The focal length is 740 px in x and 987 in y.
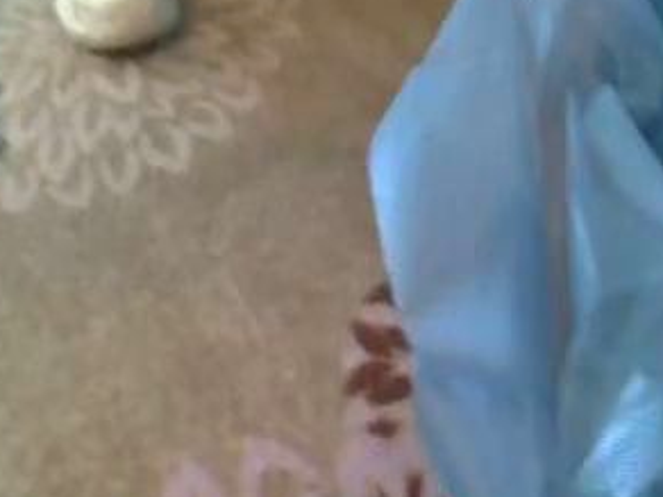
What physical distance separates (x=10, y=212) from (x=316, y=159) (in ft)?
0.81

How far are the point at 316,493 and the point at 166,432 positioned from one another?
0.342 ft

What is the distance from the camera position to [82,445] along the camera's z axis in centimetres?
47.2

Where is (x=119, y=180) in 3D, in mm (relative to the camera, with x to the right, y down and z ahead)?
(-174, -40, 627)

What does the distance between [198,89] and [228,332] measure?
9.38 inches

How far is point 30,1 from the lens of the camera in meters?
0.81

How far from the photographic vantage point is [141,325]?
530 mm

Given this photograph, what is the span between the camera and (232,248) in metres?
0.57

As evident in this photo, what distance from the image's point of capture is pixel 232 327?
0.53 meters

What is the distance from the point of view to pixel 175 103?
68.8cm

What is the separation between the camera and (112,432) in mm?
477

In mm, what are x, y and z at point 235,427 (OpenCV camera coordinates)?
(-62, 88, 475)

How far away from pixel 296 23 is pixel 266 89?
9.1 cm

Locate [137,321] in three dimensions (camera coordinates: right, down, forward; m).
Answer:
(-0.138, 0.040, 0.534)

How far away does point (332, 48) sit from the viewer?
2.404ft

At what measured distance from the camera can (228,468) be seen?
0.46 meters
